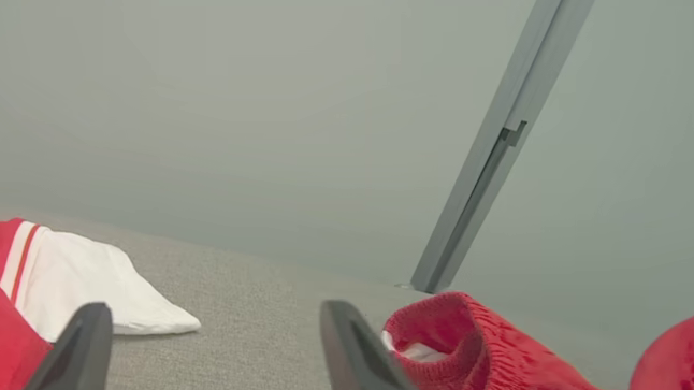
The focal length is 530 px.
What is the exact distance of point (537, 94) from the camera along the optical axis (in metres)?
0.76

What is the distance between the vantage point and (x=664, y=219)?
2.801ft

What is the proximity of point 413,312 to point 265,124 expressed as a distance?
1.341 ft

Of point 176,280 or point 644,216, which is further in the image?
point 644,216

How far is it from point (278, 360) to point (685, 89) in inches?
27.39

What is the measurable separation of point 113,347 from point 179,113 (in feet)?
1.46

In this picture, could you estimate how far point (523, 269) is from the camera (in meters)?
0.85

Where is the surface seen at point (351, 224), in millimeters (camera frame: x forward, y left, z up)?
(768, -6, -43)

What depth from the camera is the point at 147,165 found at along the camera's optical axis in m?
0.68

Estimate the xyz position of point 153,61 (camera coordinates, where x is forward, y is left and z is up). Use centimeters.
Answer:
(63.8, 23.6, 16.5)

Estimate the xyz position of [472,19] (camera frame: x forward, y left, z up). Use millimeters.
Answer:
(699, -144, 206)

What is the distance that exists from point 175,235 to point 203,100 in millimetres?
195

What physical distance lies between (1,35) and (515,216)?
0.72 metres

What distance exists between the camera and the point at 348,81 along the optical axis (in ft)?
2.28

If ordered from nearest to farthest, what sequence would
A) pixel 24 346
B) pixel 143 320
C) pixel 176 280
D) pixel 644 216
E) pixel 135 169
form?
pixel 24 346 → pixel 143 320 → pixel 176 280 → pixel 135 169 → pixel 644 216

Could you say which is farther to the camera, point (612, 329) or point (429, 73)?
point (612, 329)

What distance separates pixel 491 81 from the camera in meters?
0.73

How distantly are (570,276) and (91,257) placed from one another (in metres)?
0.74

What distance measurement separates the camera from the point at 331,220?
0.76 metres

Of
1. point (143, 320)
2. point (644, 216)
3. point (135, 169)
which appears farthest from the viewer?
point (644, 216)

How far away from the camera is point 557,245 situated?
2.780 feet

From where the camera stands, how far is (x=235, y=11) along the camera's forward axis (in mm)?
639

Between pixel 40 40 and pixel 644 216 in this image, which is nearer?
pixel 40 40
